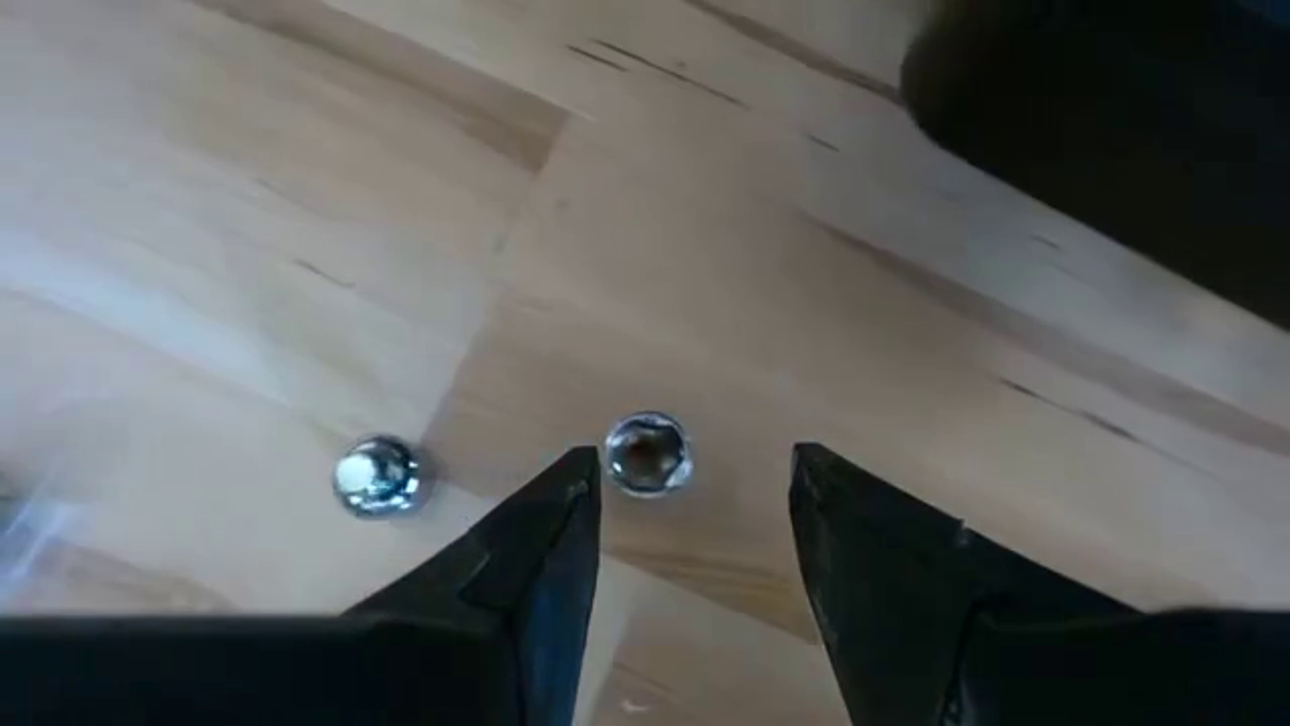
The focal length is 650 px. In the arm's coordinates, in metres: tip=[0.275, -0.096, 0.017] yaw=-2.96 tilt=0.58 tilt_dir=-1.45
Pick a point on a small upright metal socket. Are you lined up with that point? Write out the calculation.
Small upright metal socket: pixel (646, 452)
Spot straight below the gripper: (687, 476)
Error right in the image ≈ -0.008 m
Error up in the image ≈ 0.005 m
Image right, in the arm's axes = (cos(yaw), sin(yaw)) = (cos(-2.96), sin(-2.96)) = (-0.984, -0.181)
Image up, in the arm's axes = (-sin(yaw), cos(yaw)) = (0.181, -0.984)
Move = error right × image right + error up × image up = -0.008 × (-0.984, -0.181) + 0.005 × (0.181, -0.984) = (0.009, -0.003) m
Target = tip + move = (0.275, -0.096) + (0.009, -0.003) = (0.284, -0.099) m
Length of the move = √(0.009² + (-0.003)²) = 0.009 m
Lined up (within 0.02 m)? 0.009 < 0.02, so yes
